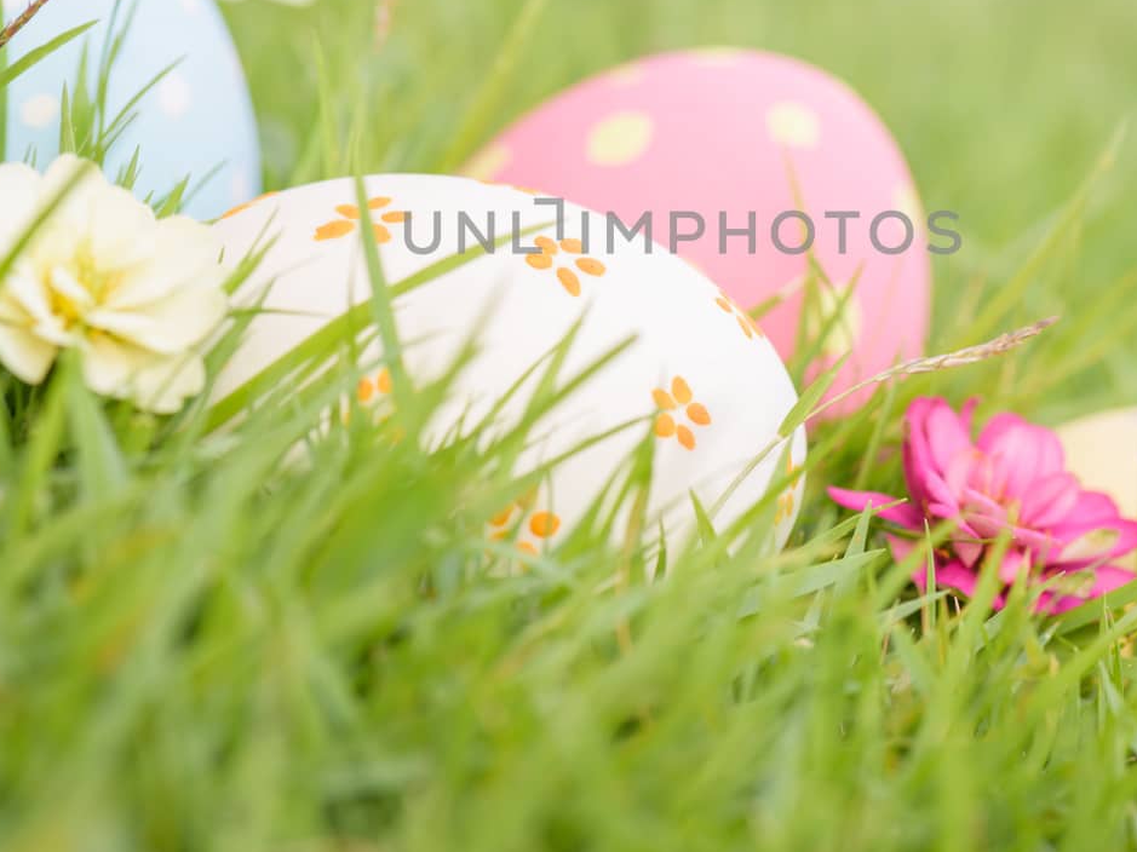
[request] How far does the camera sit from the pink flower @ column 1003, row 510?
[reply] Around 16.3 centimeters.
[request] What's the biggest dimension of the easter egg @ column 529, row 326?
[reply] Around 5.5 centimeters.
